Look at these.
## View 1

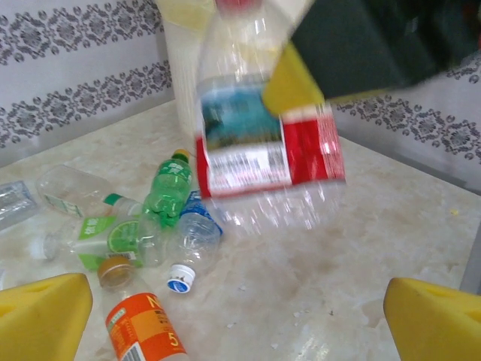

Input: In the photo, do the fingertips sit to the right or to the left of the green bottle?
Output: Right
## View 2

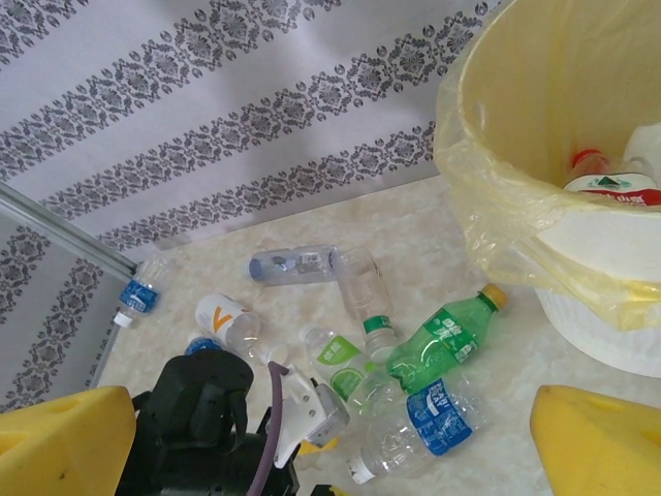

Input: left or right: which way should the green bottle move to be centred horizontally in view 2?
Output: Left
